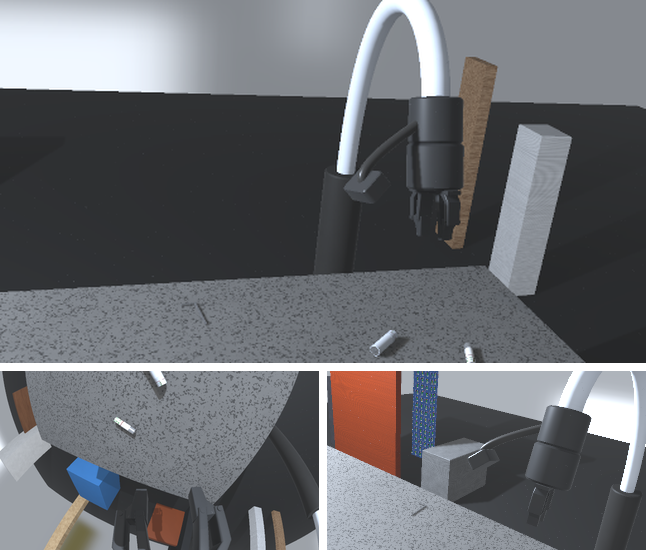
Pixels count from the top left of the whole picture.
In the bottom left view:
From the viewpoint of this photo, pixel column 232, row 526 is 190 centimeters away.
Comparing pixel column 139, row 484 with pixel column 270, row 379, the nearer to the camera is pixel column 270, row 379.
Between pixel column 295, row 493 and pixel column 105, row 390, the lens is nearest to pixel column 105, row 390.
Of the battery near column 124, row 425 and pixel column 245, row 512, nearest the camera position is the battery near column 124, row 425.
